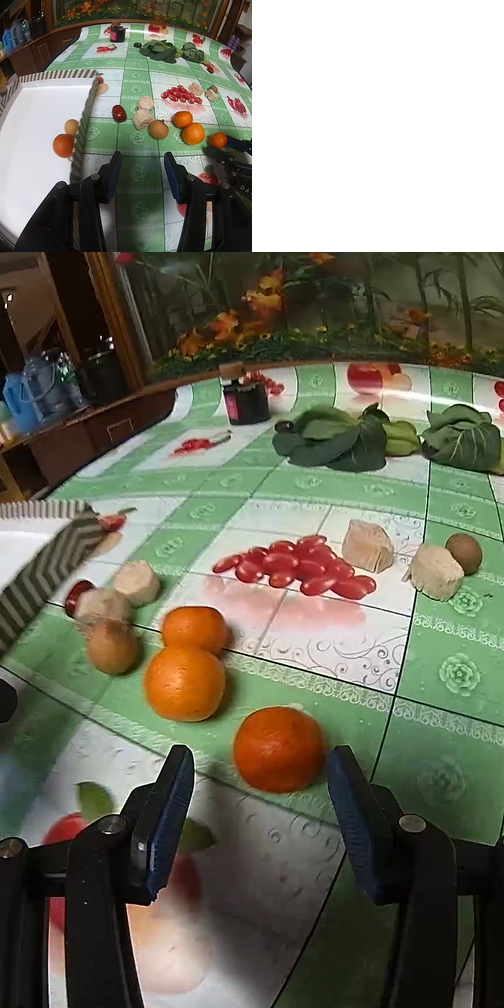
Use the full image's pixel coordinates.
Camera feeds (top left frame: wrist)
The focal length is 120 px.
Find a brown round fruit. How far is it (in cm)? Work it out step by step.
Pixel: (158, 129)
Edges: (152, 121), (164, 138)
Span in pixels = √((164 − 152)² + (138 − 121)²) = 21 px
Physical span ≈ 2.9 cm
Distance from the camera = focal length × physical span ÷ span in pixels = 120 × 2.9 ÷ 21 = 16.6 cm
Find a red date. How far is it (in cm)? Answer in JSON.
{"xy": [119, 113], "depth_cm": 17.0}
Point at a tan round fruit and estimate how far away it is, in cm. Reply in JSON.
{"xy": [71, 127], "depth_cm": 14.0}
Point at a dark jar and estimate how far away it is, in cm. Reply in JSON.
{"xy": [117, 34], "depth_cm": 32.8}
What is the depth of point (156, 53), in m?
0.305
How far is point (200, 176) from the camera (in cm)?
15.0
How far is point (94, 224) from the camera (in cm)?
4.0
